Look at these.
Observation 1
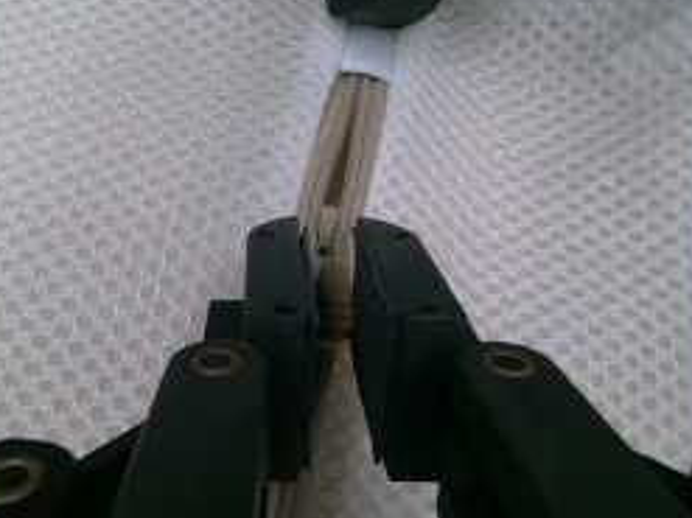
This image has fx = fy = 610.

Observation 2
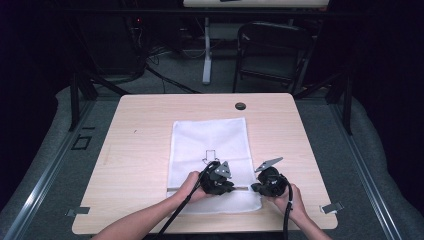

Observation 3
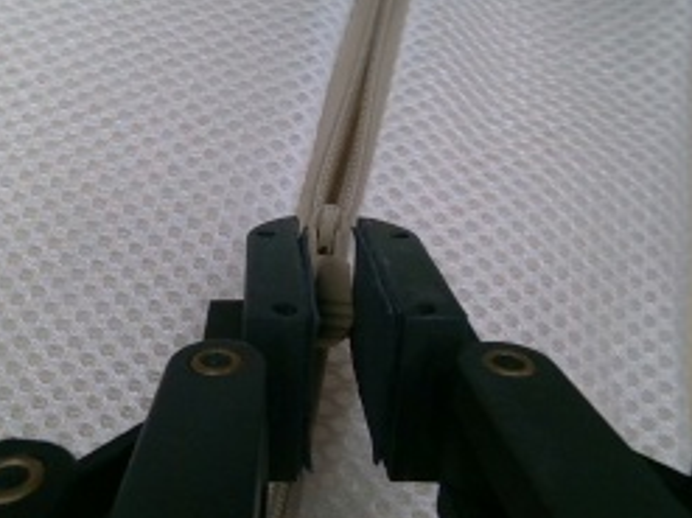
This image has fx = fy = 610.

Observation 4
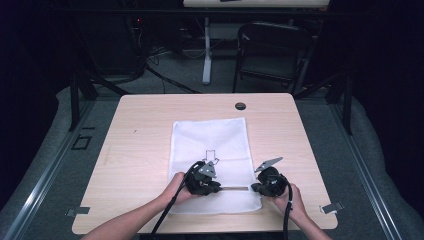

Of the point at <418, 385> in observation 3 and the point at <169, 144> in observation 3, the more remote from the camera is the point at <169, 144> in observation 3.
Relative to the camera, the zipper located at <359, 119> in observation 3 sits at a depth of 5.6 inches.
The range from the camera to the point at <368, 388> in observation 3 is 3.5 inches.
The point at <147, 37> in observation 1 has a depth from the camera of 5.5 inches.
